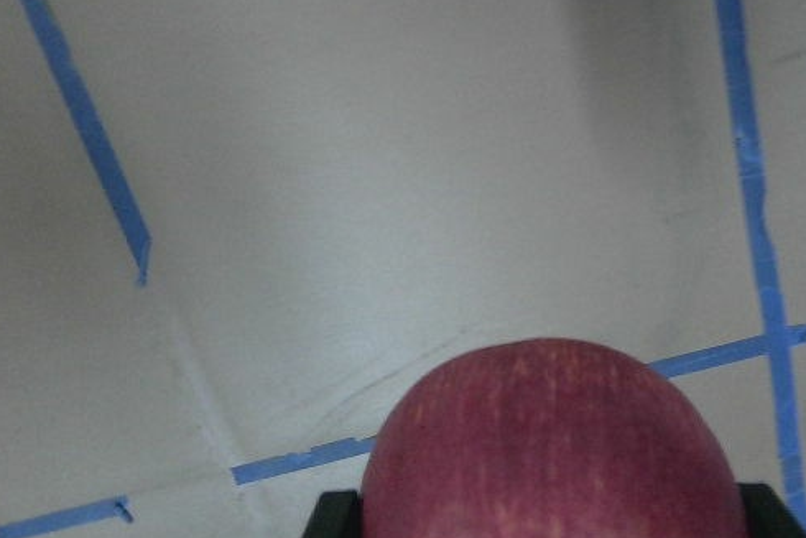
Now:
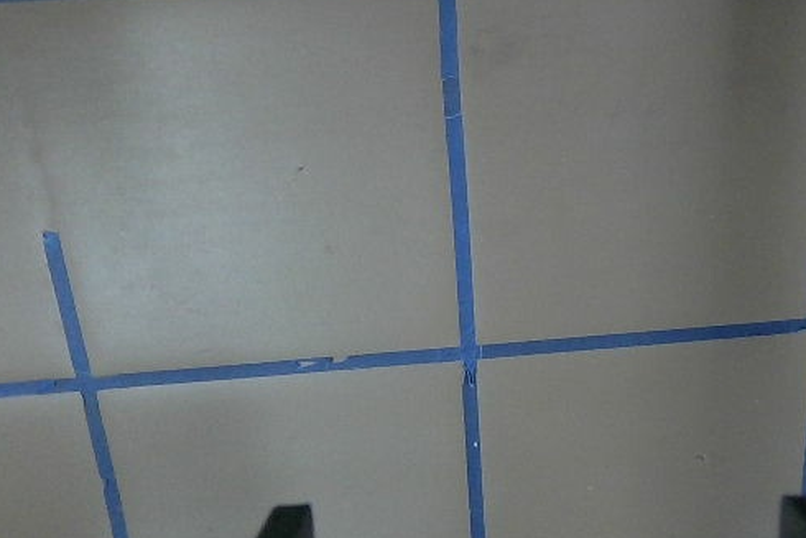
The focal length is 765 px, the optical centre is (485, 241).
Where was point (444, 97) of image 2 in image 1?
[783, 476]
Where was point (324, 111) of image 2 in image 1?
hidden
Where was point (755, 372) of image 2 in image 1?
out of view
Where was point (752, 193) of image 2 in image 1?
out of view
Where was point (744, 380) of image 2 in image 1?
out of view
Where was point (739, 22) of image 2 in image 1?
out of view
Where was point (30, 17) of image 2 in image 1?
[285, 485]
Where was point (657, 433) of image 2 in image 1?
out of view
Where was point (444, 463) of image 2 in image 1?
out of view
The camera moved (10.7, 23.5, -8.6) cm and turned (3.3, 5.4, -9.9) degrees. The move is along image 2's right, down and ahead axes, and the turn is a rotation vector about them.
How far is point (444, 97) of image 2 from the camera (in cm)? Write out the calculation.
Match in image 1: (783, 476)
Lens distortion: small
Corrected for the turn = (783, 476) rotated by (-3.3, -5.4, 9.9) degrees = (661, 559)
Parallax in y = 559 - 97 = 462 px
Pixels from centre = 559 - 241 = 318 px
Depth = (focal length * move down - pixels from centre * move ahead) / parallax = (765 * 23.5 - 318 * (-8.6)) / 462 = (17977.5 - (-2734.8)) / 462 = 20712.3 / 462 = 44.8 cm
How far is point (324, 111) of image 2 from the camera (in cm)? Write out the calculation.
Match in image 1: hidden, so can't triangulate
Depth by eye ≈ 44.6 cm
